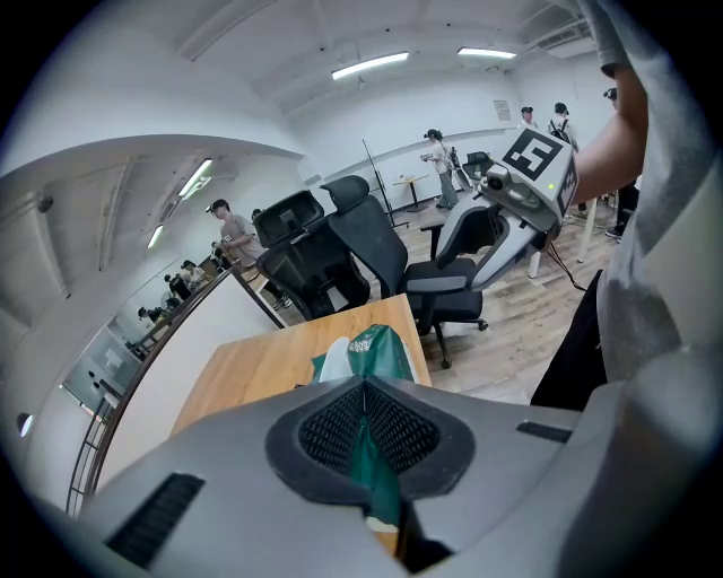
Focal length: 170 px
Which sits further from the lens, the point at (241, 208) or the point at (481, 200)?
point at (241, 208)
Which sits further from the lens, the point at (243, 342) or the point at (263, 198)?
point at (263, 198)
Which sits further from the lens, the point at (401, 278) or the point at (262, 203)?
point at (262, 203)
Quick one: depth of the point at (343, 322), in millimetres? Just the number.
541
